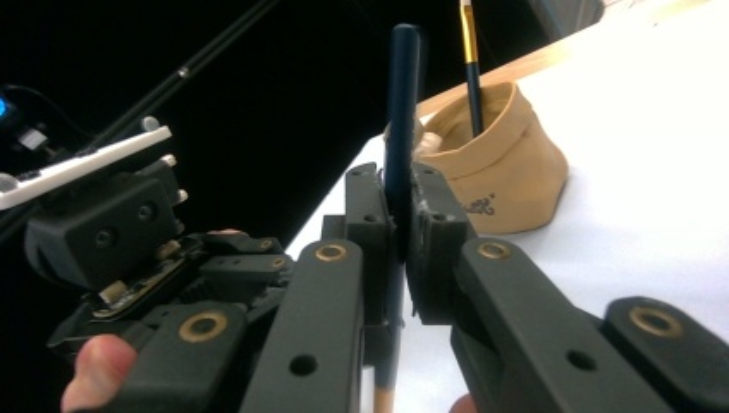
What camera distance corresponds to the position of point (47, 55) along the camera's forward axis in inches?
35.24

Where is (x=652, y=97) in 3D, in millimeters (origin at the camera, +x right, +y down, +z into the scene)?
(189, -72, 243)

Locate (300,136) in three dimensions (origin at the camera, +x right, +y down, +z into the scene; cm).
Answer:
(-21.6, -23.4, 126.0)

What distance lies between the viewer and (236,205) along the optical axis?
1123 mm

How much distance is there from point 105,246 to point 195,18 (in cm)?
116.3

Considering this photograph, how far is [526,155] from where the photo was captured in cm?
21.3

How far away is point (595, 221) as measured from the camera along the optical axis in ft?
0.683

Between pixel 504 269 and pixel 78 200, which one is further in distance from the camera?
pixel 78 200

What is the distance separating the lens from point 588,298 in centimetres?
18.0

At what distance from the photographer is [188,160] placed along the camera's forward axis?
1.056 m

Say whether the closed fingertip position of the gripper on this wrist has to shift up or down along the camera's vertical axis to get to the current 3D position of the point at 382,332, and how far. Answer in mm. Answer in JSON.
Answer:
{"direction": "down", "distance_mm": 25}

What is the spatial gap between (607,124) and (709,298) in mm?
146

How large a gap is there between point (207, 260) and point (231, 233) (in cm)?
1.7

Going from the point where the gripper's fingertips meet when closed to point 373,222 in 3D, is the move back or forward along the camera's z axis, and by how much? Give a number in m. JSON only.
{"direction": "back", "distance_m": 0.031}

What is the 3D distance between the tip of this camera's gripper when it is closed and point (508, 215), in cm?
14.1

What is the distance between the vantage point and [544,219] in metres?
0.227

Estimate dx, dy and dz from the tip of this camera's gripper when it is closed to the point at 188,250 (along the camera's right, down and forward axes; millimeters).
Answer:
(-89, 14, 58)

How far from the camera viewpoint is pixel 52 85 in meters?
0.898

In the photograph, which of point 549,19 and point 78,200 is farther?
point 549,19

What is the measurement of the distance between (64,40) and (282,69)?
1.878ft

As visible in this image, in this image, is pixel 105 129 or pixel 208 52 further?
pixel 208 52

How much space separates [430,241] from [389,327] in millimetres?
30

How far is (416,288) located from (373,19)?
1454 mm

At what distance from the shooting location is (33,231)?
0.445 feet

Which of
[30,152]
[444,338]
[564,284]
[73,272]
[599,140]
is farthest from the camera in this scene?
[30,152]

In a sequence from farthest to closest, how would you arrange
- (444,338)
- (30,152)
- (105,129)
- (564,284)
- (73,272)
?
(105,129)
(30,152)
(444,338)
(564,284)
(73,272)

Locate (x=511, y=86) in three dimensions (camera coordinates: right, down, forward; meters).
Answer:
(0.086, -0.070, 0.218)
